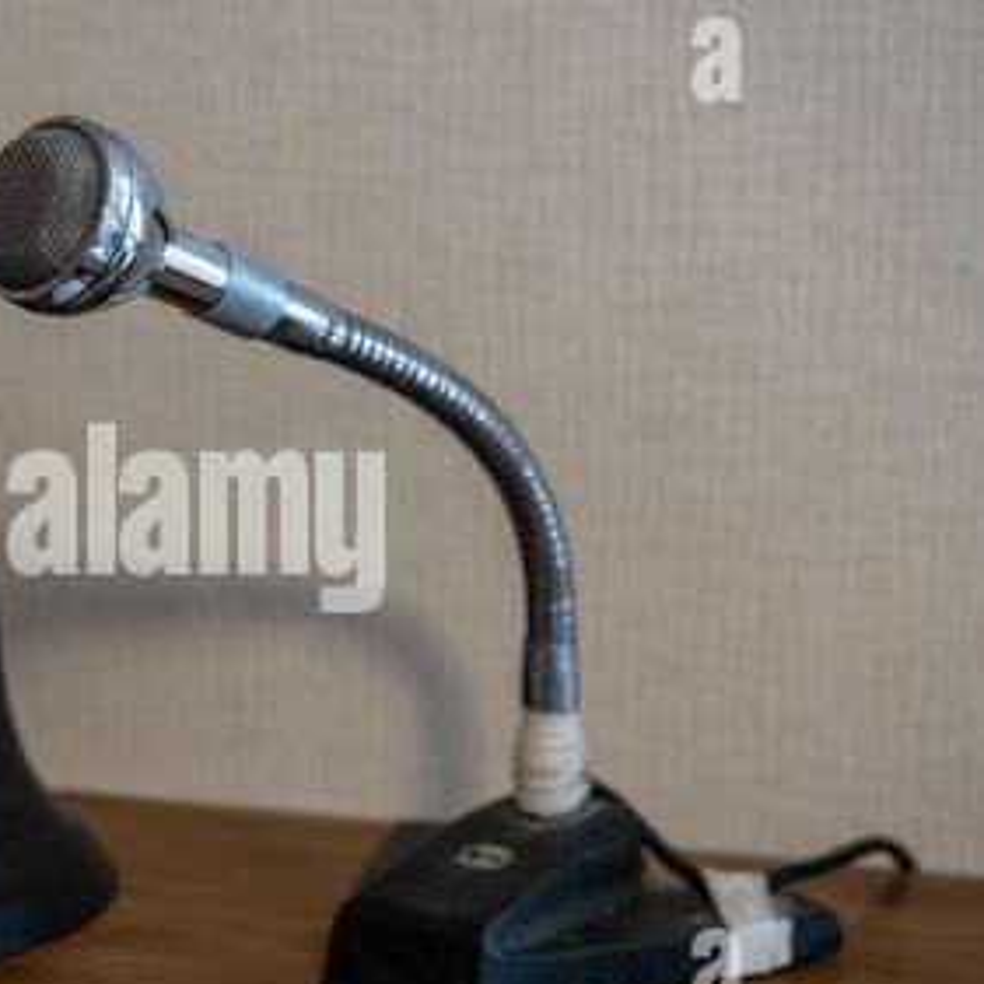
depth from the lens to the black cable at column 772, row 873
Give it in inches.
42.8 inches
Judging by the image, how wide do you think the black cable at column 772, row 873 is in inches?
0.2 inches
